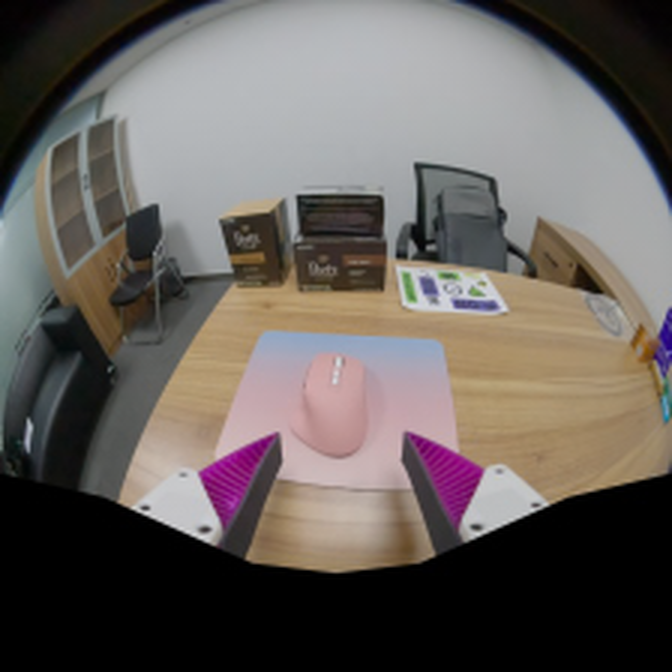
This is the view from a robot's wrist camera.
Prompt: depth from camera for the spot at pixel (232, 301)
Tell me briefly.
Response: Roughly 456mm.

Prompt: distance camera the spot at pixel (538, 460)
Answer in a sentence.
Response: I'd say 206mm.

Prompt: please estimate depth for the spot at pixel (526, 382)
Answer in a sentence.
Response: I'd estimate 288mm.

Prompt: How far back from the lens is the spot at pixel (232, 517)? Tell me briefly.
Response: Around 72mm.

